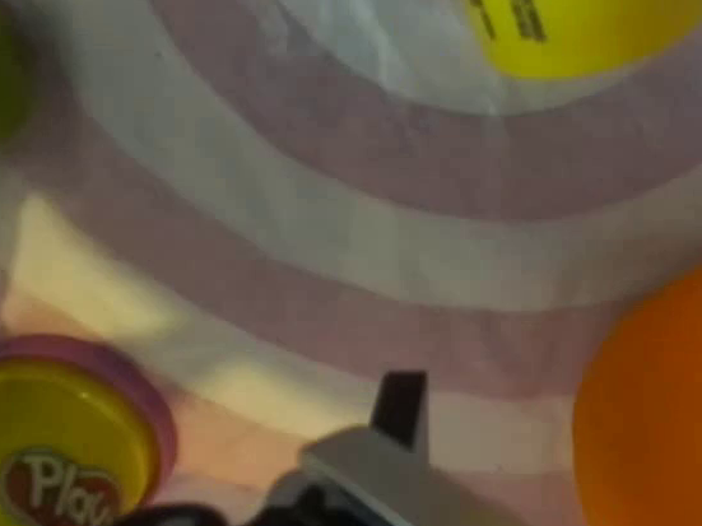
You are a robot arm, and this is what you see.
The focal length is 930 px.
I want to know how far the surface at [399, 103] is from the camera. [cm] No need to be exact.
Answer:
approximately 18 centimeters
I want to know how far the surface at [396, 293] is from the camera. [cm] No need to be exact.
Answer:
approximately 20 centimeters
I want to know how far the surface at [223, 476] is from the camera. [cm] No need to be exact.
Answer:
approximately 23 centimeters
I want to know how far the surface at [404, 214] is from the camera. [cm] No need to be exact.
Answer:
approximately 19 centimeters
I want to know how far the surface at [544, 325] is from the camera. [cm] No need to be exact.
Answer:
approximately 20 centimeters
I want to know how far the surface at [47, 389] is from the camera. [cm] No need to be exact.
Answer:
approximately 21 centimeters
